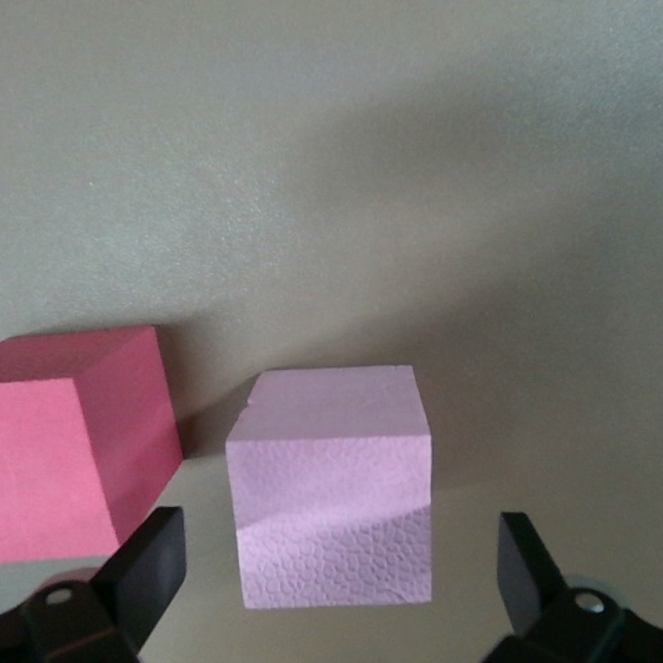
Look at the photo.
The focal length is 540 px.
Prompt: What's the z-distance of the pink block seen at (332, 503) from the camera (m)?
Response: Roughly 0.162 metres.

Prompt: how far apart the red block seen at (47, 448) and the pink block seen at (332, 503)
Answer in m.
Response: Roughly 0.086 metres.

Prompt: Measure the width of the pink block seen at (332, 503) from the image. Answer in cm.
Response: Roughly 6.0 centimetres.

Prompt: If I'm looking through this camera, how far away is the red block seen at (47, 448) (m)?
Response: Roughly 0.157 metres.

